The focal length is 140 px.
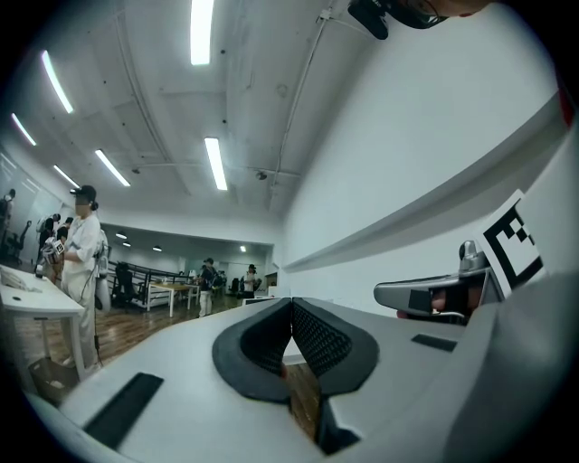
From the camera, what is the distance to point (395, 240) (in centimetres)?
76.7

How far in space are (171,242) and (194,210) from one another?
268.2cm

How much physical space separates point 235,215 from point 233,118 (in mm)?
2439

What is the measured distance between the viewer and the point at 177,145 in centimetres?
193.8

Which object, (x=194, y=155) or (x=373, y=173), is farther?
(x=194, y=155)

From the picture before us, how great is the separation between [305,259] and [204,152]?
2785mm

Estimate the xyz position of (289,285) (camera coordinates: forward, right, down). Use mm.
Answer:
(2955, -35, 1222)

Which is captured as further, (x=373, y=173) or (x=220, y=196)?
(x=220, y=196)

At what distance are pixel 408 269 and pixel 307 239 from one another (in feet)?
4.213

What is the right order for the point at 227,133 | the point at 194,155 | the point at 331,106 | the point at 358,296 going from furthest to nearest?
the point at 194,155 → the point at 227,133 → the point at 331,106 → the point at 358,296

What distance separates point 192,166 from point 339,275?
346.9cm

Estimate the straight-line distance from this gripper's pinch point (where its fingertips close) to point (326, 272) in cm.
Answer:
159.4

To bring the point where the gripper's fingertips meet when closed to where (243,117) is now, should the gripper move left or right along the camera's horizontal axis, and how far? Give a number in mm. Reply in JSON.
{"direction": "left", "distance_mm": 711}

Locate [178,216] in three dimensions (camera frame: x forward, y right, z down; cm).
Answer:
(312.0, -308.6, -39.8)

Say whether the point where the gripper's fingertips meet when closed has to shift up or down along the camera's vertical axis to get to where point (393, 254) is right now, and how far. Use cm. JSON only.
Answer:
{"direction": "down", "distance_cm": 10.2}

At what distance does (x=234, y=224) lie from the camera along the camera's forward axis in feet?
11.469

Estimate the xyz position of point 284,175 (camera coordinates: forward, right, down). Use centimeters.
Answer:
(256.5, -13.7, -108.2)

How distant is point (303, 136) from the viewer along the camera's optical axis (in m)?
1.821

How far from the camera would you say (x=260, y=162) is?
8.087 ft

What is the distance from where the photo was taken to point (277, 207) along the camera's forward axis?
3.657 m

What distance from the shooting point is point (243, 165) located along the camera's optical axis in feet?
8.191

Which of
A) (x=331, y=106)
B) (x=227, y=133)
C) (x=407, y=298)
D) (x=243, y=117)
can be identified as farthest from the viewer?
(x=227, y=133)

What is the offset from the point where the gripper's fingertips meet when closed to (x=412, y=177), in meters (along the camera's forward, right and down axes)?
(0.412, 0.587, -0.318)

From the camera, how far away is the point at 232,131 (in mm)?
1708

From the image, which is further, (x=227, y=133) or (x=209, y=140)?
(x=227, y=133)

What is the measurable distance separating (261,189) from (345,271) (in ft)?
8.703

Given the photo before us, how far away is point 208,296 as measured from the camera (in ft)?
9.772
